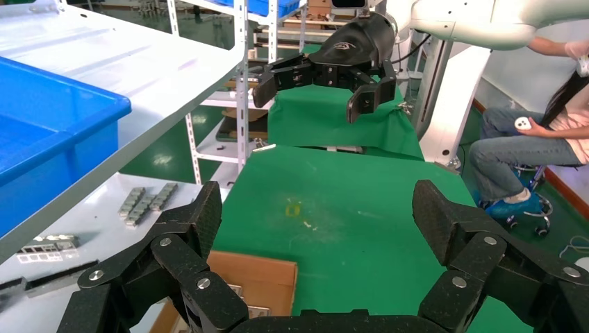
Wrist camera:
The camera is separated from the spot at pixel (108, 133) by 32.4 cm.
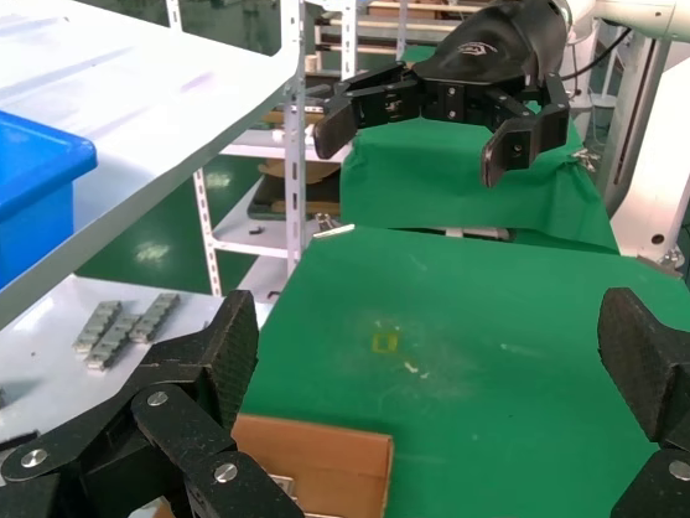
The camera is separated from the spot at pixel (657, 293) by 80.0 cm.
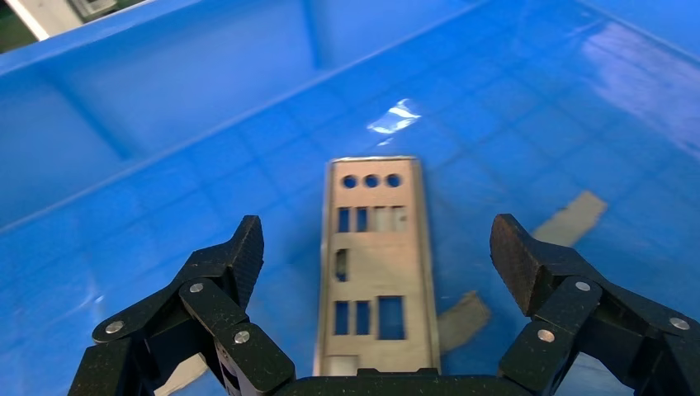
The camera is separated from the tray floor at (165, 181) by 27.4 cm.
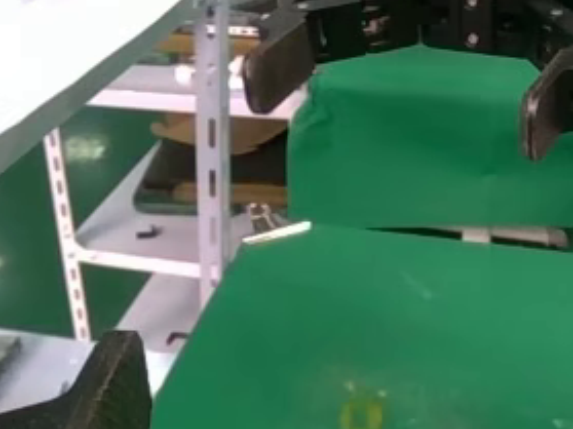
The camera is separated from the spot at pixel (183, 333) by 202.5 cm.
